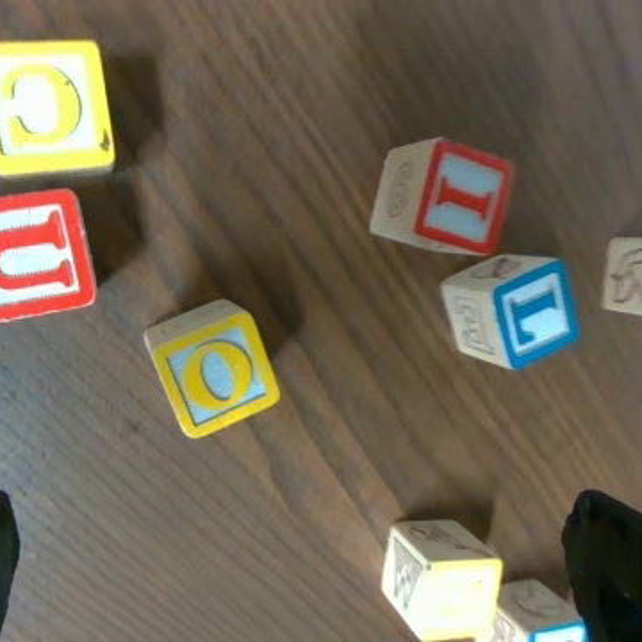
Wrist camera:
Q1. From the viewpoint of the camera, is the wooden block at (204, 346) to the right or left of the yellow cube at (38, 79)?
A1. right

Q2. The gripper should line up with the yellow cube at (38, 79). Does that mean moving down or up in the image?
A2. up

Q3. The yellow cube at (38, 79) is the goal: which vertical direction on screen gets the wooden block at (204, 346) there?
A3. up

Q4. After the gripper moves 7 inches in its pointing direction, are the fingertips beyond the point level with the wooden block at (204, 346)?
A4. yes

